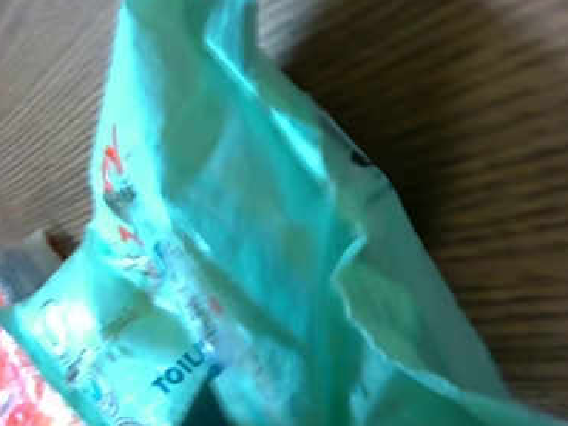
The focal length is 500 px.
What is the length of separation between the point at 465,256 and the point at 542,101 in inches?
1.09

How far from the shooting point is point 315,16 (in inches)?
3.30

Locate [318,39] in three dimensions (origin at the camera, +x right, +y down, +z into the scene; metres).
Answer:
(0.006, -0.030, 0.085)

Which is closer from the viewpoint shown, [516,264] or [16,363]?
[516,264]

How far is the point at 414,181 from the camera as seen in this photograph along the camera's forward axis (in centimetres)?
8.3

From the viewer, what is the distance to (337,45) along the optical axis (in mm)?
83

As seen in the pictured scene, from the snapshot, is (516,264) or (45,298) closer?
(516,264)

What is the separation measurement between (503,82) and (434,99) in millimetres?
10

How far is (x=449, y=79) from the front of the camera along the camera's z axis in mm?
74

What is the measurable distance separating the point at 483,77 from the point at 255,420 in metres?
0.057

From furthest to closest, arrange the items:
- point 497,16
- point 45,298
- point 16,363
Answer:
point 16,363 → point 45,298 → point 497,16

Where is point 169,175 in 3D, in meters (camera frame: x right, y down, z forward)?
(-0.015, -0.005, 0.067)

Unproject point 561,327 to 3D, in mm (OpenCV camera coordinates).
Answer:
(42, 18, 77)

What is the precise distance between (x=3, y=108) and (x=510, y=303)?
157mm

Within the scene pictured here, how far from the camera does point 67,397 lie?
0.421ft

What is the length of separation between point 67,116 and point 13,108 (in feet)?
0.101

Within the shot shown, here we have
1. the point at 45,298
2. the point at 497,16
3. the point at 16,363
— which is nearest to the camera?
the point at 497,16

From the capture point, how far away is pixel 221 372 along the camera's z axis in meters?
0.067

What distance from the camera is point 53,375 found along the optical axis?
0.130 metres

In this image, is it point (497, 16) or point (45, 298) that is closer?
point (497, 16)

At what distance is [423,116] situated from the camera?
0.079m

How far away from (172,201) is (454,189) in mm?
44

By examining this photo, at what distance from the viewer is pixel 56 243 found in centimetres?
16.7
